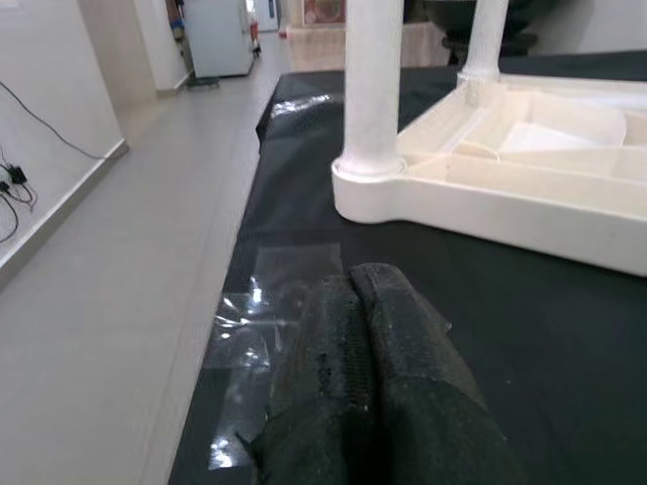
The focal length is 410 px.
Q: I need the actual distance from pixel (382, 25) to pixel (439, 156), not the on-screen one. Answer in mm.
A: 111 millimetres.
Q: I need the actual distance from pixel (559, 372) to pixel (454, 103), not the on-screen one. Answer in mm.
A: 330 millimetres.
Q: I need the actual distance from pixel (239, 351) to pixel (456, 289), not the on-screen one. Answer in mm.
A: 123 millimetres.
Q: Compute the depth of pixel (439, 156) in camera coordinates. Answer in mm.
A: 314 millimetres.
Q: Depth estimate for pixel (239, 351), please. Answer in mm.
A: 208 millimetres.
